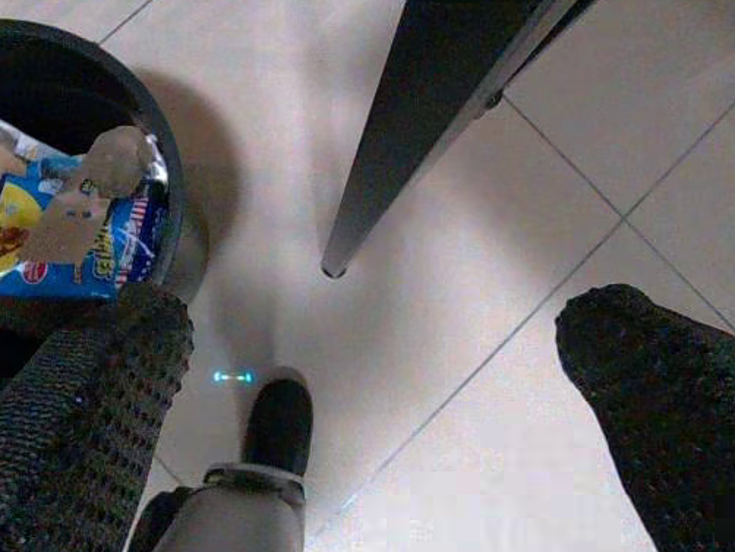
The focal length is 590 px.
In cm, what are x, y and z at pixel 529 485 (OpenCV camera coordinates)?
(16.7, 21.6, 62.6)

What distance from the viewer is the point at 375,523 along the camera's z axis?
0.613 metres

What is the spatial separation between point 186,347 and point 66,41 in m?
0.410

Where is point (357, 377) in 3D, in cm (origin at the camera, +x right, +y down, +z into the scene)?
(-1.0, 10.5, 62.1)

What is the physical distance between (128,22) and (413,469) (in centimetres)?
57.4

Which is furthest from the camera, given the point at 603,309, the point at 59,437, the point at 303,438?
the point at 303,438

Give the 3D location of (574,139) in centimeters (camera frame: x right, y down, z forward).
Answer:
(23.0, -15.2, 66.3)

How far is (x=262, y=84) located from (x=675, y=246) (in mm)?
490

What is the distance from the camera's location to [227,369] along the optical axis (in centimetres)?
61.2

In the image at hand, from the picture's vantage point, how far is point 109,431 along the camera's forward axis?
7.2 cm

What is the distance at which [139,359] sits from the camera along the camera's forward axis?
0.266 ft

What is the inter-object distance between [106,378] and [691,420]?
0.236 ft

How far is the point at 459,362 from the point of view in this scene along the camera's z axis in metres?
0.632

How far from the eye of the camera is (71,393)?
0.065 meters

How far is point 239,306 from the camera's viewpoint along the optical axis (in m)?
0.614

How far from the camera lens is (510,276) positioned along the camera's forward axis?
64.4 centimetres

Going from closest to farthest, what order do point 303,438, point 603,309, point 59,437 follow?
point 59,437 → point 603,309 → point 303,438

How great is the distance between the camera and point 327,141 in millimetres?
631

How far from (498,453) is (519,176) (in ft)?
0.971

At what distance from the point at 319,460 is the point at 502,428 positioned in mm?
194

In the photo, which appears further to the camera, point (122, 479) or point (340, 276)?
point (340, 276)

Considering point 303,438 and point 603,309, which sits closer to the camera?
point 603,309
